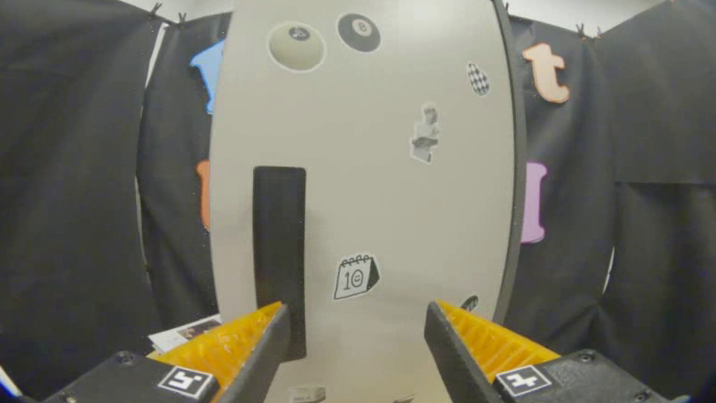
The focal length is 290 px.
The surface at (199, 107) — depth in cm? Round it. -> 92cm
Where along the depth axis is the surface at (569, 93), counting from the camera in cm? Round it. -> 80cm
Camera-to-surface at (155, 217) range in cm? Round it. -> 90cm
For the log: distance between the surface at (529, 113) and the surface at (546, 59) in cm? Round it. -> 29cm
